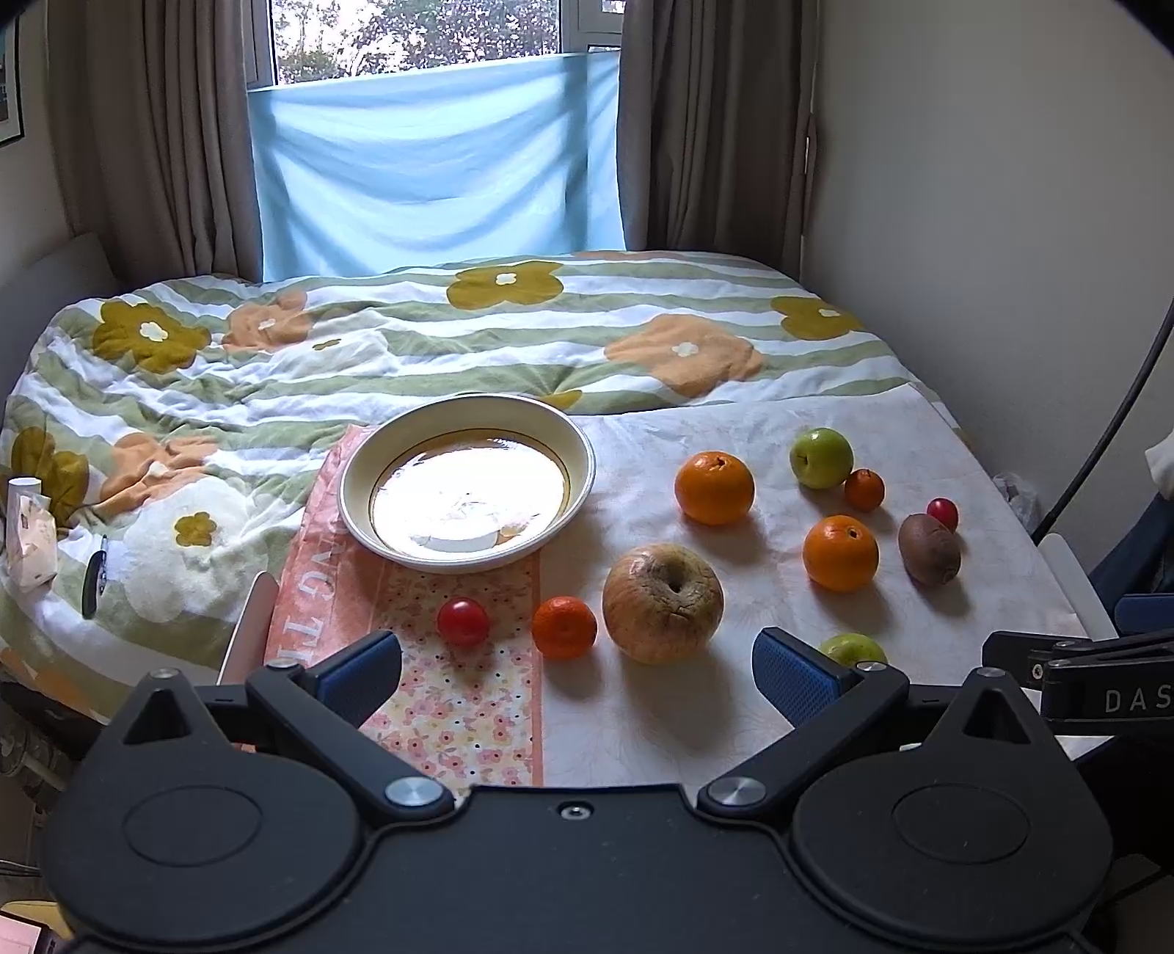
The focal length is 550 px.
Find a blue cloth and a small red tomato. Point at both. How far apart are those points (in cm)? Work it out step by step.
Blue cloth: at (478, 160), depth ≈ 135.7 cm
Small red tomato: at (462, 624), depth ≈ 32.6 cm
Offset across the image ≈ 111.9 cm
Depth offset = 135.7 − 32.6 = 103.1 cm
Total distance = √(offset across the image² + depth offset²) = √(111.9² + 103.1²) = 152.2 cm
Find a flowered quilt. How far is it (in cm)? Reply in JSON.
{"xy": [177, 419], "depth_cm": 84.8}
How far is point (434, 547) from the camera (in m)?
0.389
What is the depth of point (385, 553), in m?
0.346
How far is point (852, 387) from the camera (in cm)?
85.6
